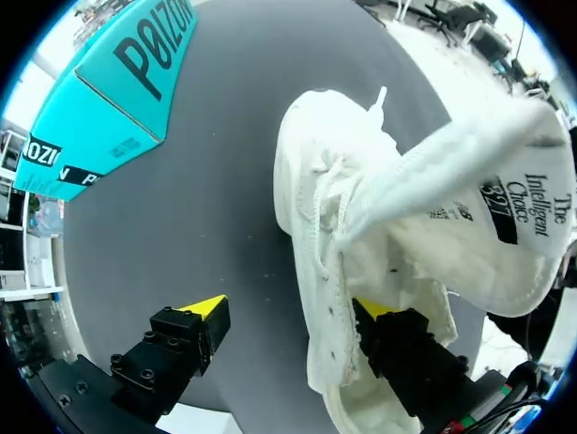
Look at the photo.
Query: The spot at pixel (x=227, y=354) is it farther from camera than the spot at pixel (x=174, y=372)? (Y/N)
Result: Y
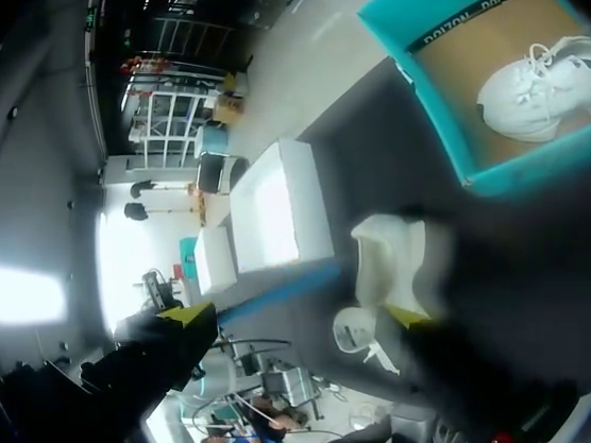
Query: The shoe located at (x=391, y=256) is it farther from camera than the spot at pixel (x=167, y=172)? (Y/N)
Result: N
